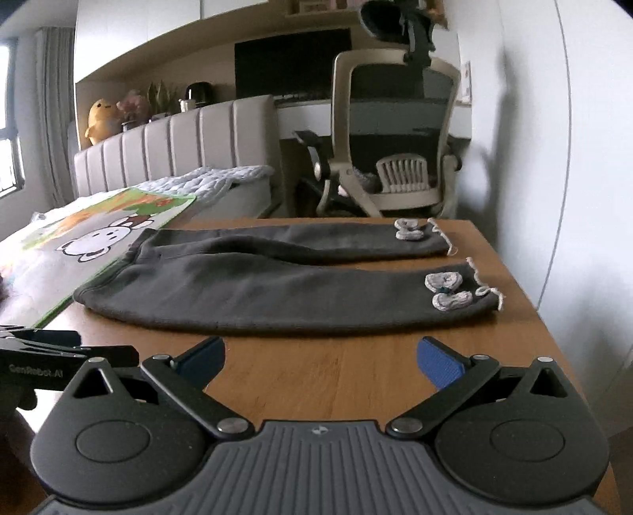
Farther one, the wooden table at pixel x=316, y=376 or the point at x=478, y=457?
The wooden table at pixel x=316, y=376.
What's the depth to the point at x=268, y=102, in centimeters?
115.0 cm.
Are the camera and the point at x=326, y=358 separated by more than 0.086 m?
Yes.
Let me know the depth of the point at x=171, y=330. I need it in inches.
9.4 in.
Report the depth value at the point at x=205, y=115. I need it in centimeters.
117.6 cm.
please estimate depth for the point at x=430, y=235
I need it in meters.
0.359 m.
